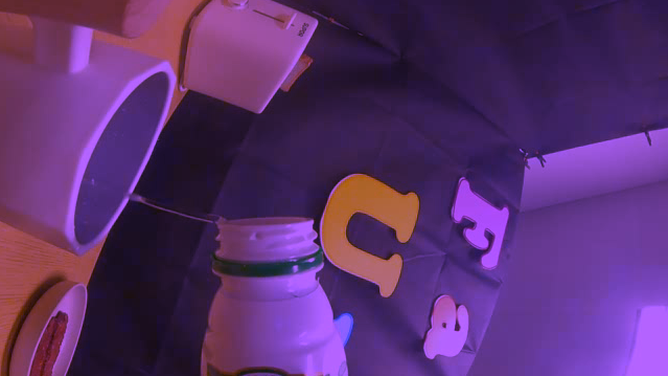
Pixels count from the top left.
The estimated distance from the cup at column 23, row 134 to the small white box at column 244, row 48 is 44.7 centimeters.
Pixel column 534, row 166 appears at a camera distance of 205.4 centimeters.
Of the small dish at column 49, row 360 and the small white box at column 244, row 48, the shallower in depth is the small dish.
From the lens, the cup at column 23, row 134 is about 5.8 centimeters away.
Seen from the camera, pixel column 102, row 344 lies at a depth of 55.1 centimeters.
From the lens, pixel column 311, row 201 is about 90.6 centimeters away.
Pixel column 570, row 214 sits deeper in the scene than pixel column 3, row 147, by 221.7 centimeters.
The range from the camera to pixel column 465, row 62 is 126.0 centimeters.
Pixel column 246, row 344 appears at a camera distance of 9.2 centimeters.
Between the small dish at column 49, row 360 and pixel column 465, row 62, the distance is 157.3 centimeters.
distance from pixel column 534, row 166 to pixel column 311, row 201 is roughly 185.0 centimeters
